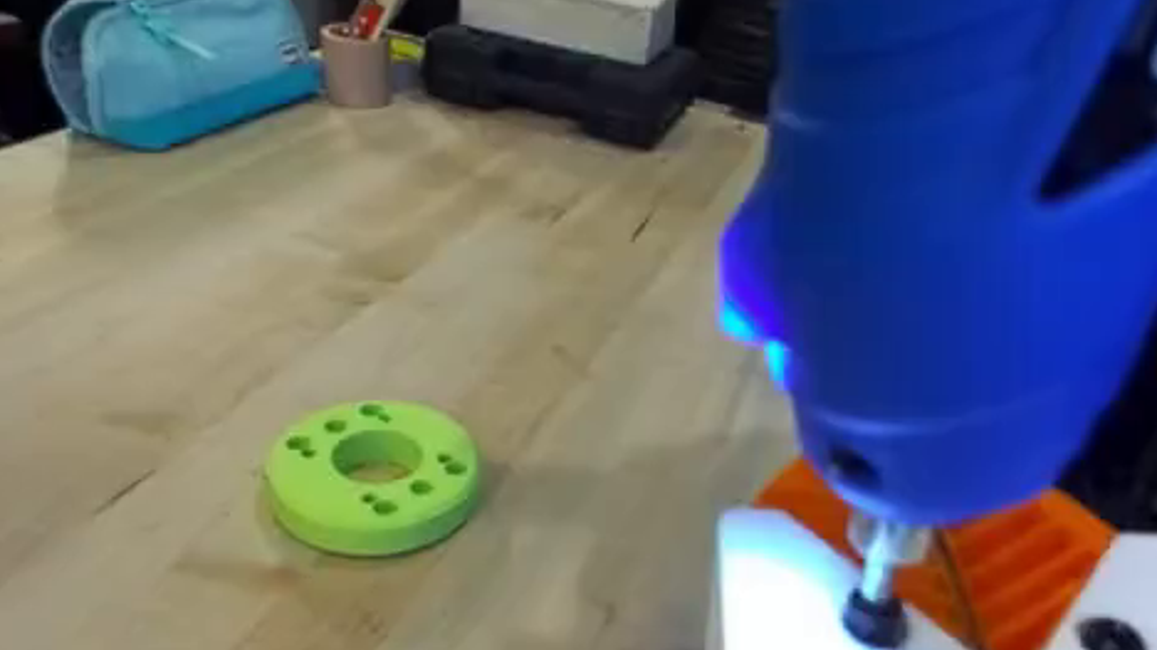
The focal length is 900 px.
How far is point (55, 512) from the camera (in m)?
0.36
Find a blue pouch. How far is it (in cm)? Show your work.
Position in the image: (176, 58)
Opposite edges: (49, 84), (306, 44)
Size in pixels = sqrt((306 - 49)^2 + (84 - 44)^2) = 260 px
Physical size ≈ 18.8 cm
Distance from the camera = focal length * physical size / size in pixels = 900 * 18.8 / 260 = 65.1 cm
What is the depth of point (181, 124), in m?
0.64
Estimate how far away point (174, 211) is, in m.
0.58
